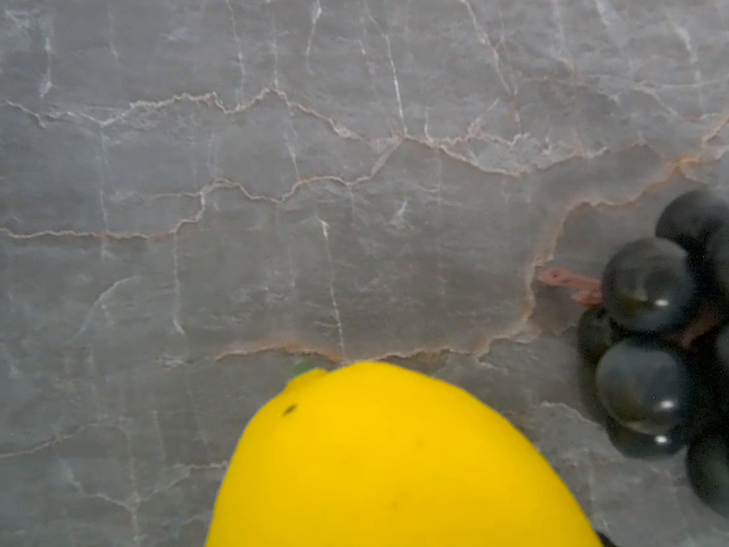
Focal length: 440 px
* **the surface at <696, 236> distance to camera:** 8.7 centimeters
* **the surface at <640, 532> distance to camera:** 9.8 centimeters
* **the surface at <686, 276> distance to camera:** 7.8 centimeters
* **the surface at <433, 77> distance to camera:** 13.0 centimeters
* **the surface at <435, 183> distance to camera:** 12.3 centimeters
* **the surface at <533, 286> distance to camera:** 11.4 centimeters
